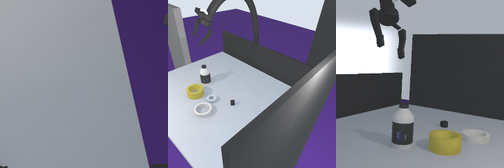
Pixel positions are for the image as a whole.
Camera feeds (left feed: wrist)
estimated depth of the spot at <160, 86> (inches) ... 65
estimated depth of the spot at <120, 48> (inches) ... 23
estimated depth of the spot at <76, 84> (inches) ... 20
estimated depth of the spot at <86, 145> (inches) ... 19
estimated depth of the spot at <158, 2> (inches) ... 76
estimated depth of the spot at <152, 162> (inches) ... 58
